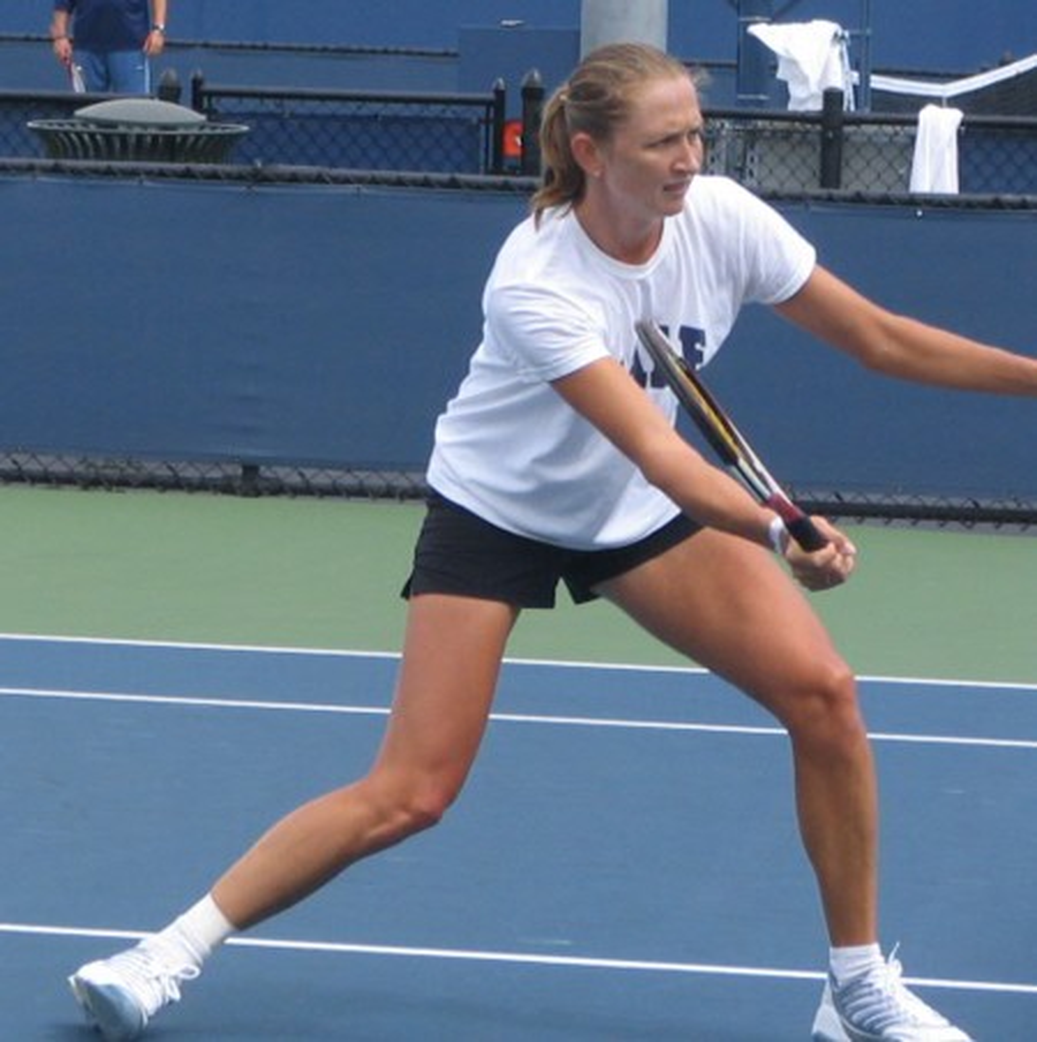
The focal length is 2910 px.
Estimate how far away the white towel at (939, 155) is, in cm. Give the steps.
Edges: (935, 104), (930, 195)
True size ~ 40.3 cm
Apparent size = sqrt((935 - 930)**2 + (195 - 104)**2) = 91 px
Depth = focal length * true size / apparent size = 2910 * 40.3 / 91 = 1288.7 cm
